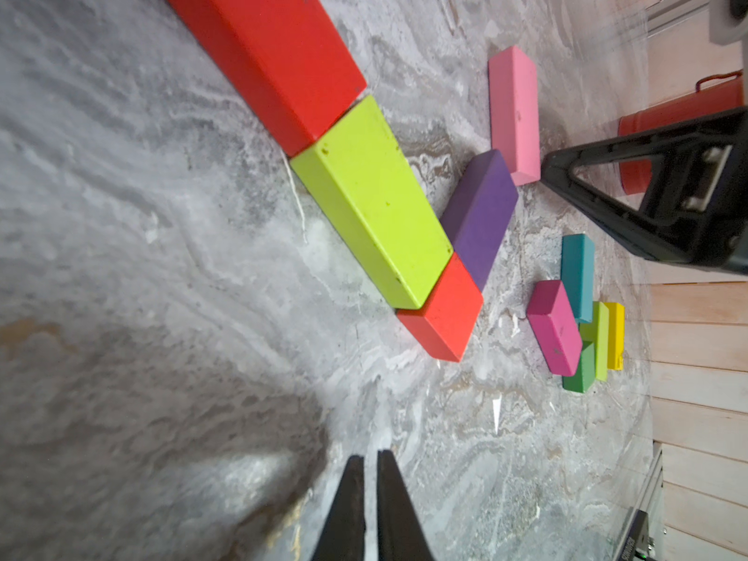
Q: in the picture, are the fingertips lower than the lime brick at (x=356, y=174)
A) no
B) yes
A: B)
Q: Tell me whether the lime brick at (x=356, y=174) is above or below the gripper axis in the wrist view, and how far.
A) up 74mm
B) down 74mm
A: A)
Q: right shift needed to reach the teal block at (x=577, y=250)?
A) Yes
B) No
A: A)
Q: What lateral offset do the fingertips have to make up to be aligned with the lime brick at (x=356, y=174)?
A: left 4mm
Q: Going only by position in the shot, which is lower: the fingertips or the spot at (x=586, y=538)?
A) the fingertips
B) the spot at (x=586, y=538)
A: B)
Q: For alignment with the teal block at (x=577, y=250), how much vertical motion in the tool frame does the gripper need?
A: up 6mm
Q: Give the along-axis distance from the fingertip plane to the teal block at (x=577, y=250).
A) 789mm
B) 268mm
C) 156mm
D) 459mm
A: C)
